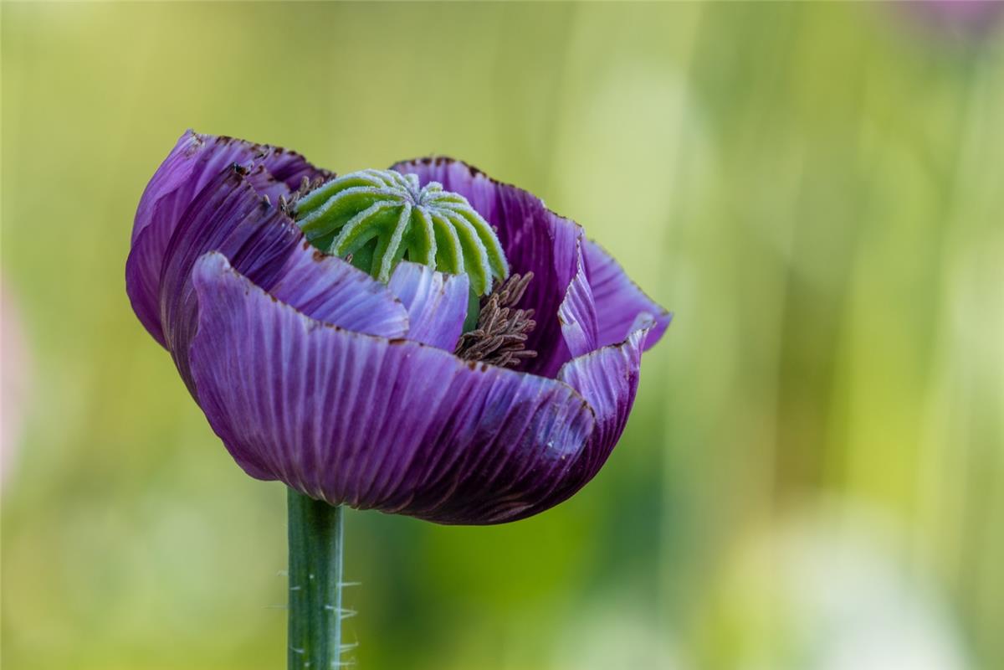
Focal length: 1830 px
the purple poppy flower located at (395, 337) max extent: 5.4cm
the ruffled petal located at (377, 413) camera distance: 18.0cm
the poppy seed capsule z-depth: 19.3cm
